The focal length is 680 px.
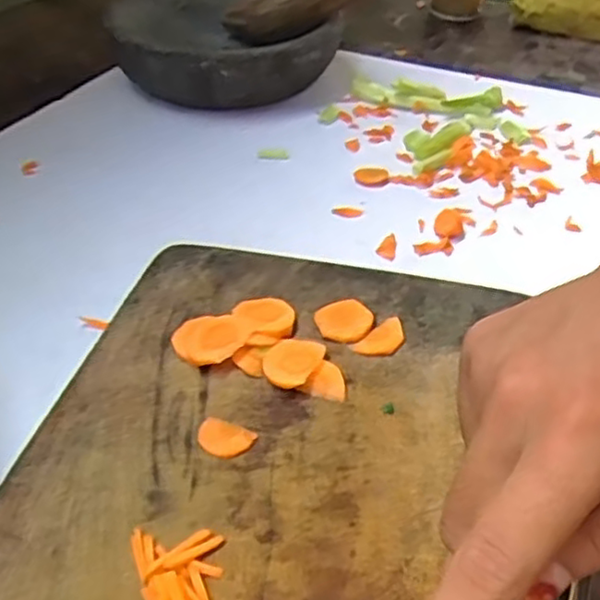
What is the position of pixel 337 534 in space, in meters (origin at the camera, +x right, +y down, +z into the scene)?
(0.013, 0.080, 0.226)

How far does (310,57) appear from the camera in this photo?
0.600 m

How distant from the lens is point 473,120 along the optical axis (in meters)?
0.589

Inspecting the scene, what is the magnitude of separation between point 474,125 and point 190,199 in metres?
0.257

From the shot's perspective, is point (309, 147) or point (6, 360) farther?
point (309, 147)

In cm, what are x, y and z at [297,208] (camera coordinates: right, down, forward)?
(-0.1, -6.6, 50.1)

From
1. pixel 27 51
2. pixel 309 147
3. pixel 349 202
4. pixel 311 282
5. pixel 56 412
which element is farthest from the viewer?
pixel 27 51

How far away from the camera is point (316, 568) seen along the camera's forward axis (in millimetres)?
217

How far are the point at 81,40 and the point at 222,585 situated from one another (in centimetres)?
68.0

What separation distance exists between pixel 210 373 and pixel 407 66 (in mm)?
511

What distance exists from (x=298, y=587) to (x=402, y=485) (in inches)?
2.09

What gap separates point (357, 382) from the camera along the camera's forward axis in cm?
27.9

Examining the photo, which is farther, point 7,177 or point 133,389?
point 7,177

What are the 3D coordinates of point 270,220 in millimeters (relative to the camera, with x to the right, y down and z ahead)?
(-20, -56, 488)

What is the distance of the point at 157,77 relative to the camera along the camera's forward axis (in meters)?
0.586

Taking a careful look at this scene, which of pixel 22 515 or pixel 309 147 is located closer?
pixel 22 515

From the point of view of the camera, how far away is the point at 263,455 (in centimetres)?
25.2

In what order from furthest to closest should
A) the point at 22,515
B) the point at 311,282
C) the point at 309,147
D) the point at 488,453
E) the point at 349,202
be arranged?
the point at 309,147 → the point at 349,202 → the point at 311,282 → the point at 22,515 → the point at 488,453

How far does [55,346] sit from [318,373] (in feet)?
0.597

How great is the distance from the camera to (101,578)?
21.8 cm

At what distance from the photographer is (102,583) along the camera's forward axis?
0.217m

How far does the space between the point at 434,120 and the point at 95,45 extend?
378mm

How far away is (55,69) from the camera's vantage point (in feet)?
2.324
